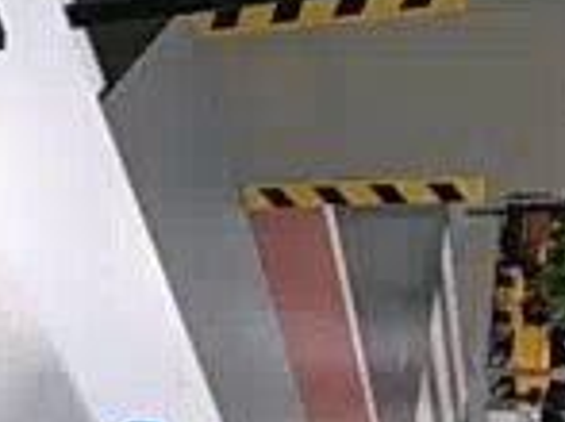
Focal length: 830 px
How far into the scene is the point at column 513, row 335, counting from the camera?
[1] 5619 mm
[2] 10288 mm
[2]
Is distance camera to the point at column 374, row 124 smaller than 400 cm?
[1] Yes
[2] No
[1]
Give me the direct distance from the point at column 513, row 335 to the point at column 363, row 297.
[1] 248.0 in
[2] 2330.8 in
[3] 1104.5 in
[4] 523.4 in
[1]
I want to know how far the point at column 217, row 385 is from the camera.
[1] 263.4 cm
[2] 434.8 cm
[1]
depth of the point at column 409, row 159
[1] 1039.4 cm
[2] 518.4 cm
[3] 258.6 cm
[3]
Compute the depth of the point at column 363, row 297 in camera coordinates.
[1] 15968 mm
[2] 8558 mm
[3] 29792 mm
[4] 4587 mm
[4]
